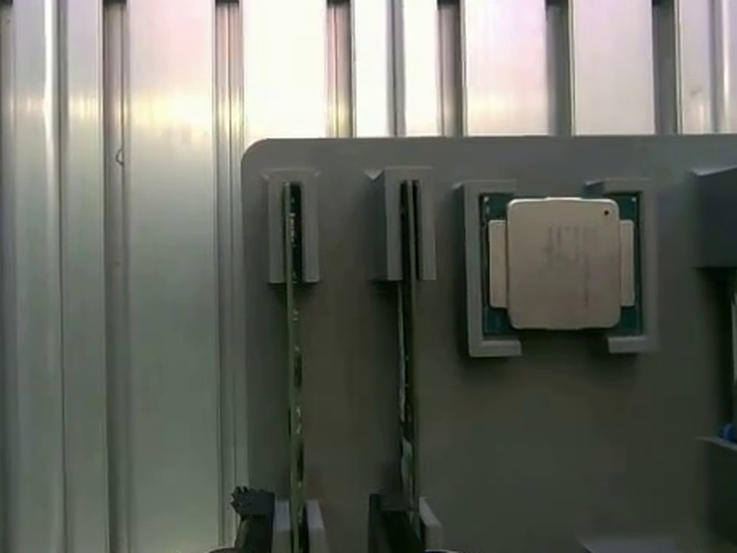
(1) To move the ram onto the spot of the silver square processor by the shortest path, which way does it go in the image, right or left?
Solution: Right.
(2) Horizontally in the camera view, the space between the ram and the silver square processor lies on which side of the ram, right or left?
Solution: Right.
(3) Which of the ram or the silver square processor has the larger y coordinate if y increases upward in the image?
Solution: The silver square processor.
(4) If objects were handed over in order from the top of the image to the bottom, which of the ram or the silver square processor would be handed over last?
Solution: The ram.
